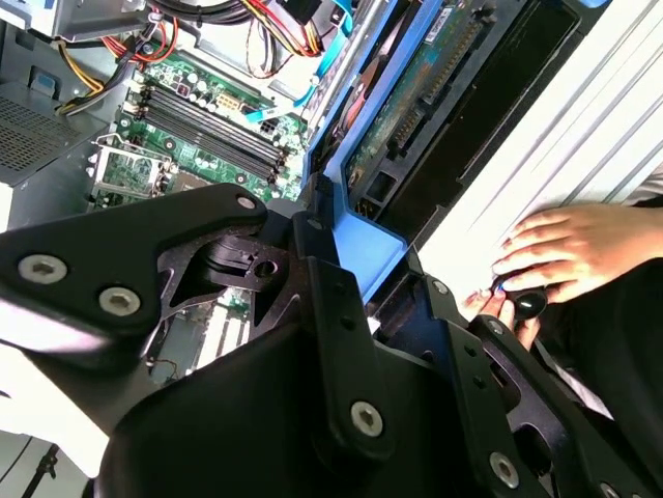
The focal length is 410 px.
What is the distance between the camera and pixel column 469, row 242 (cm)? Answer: 48.3
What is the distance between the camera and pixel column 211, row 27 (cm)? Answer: 35.4
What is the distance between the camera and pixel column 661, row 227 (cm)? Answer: 42.6
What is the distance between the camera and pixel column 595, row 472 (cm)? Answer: 8.0
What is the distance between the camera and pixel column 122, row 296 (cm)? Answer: 6.6
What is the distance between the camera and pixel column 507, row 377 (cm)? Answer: 10.6
